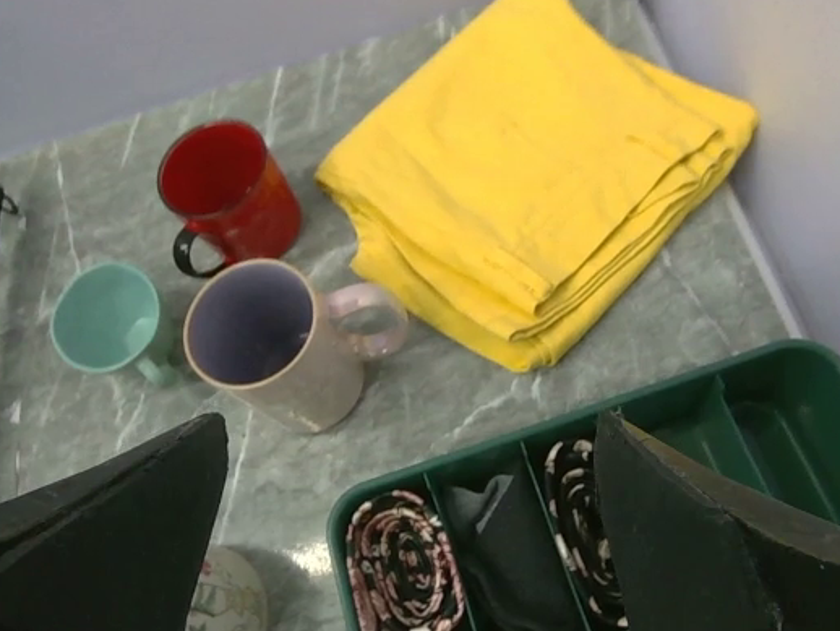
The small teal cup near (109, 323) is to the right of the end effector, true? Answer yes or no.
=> No.
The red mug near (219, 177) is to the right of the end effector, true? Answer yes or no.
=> No.
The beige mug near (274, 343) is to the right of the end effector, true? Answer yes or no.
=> No.
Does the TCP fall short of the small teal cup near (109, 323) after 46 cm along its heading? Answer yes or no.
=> No.
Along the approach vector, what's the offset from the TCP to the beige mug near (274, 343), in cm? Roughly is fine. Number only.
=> 22
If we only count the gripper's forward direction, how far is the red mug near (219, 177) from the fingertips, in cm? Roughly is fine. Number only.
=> 36
